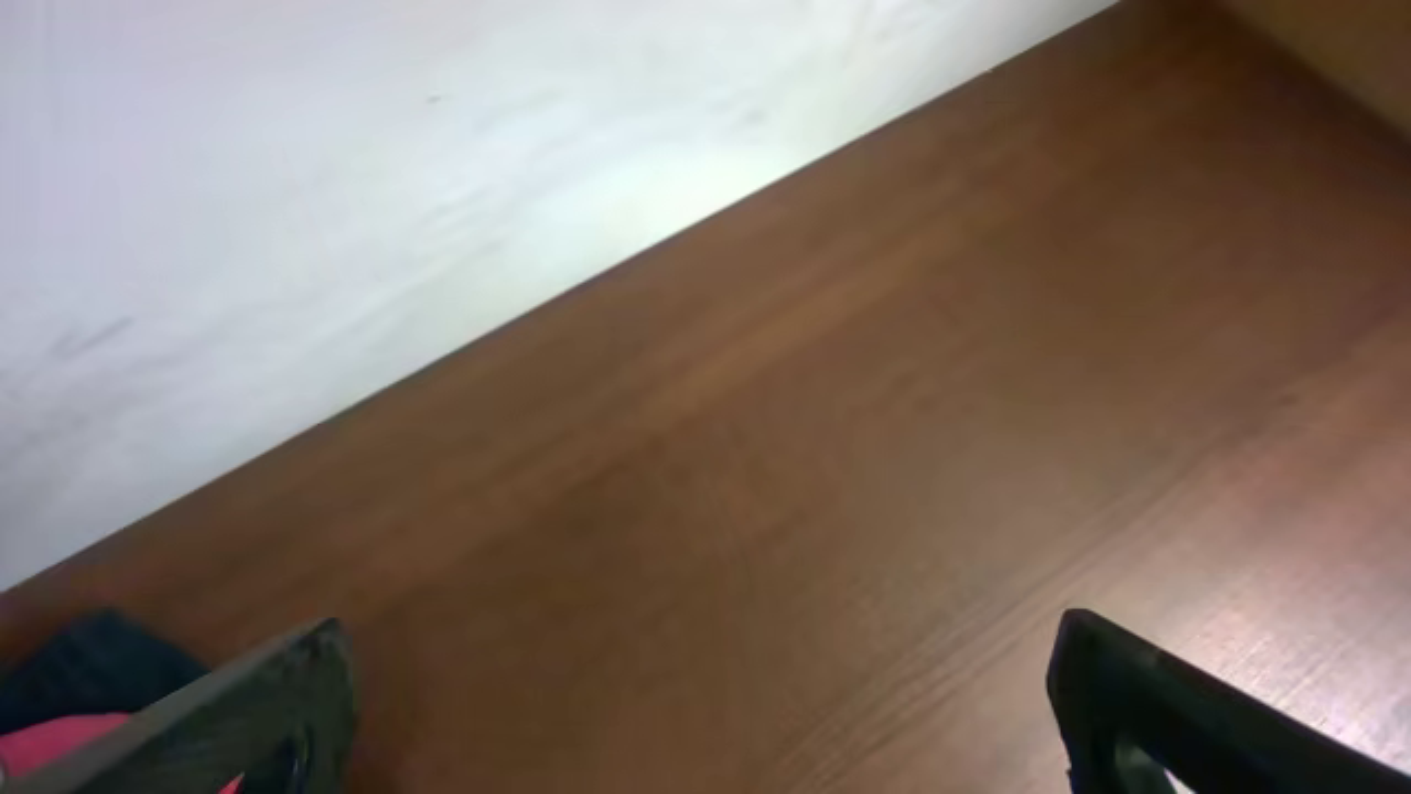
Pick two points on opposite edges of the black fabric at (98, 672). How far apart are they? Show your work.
Physical span ≈ 5.9 cm
Endpoints: (89, 615), (105, 711)
Span in pixels = √((105 - 89)² + (711 - 615)²) = 97 px
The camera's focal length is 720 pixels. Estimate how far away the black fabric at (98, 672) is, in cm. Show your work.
Distance = focal length · physical span / span in pixels = 720 · 5.9 / 97 = 43.8 cm
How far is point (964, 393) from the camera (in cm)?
58.0
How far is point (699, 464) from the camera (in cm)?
53.9
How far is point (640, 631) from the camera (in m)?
0.485
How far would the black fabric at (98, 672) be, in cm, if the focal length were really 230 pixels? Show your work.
Distance = focal length · physical span / span in pixels = 230 · 5.9 / 97 = 14.0 cm
